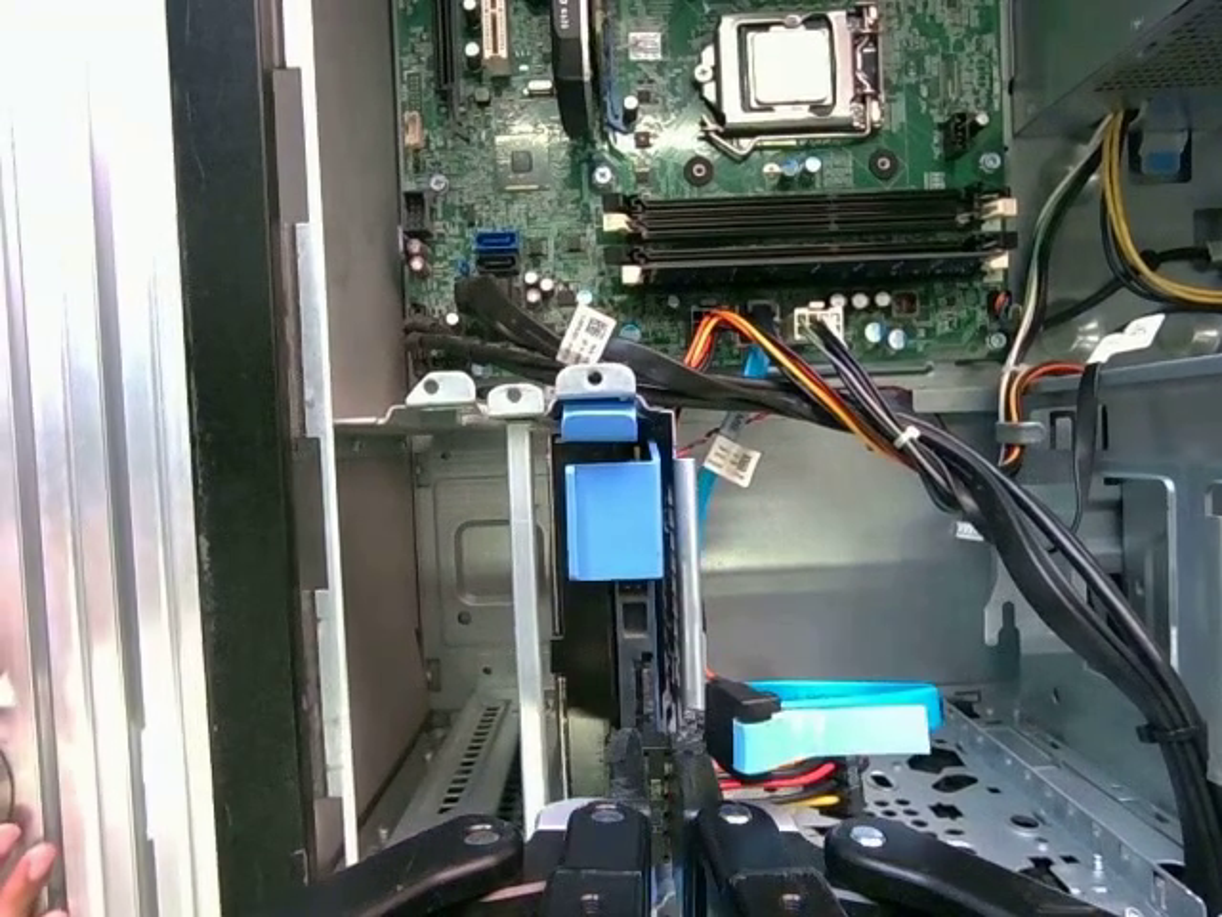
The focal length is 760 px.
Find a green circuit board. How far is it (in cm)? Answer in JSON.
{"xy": [940, 46], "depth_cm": 30.4}
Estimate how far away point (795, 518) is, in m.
0.328
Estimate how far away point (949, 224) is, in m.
0.298
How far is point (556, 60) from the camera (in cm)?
23.7
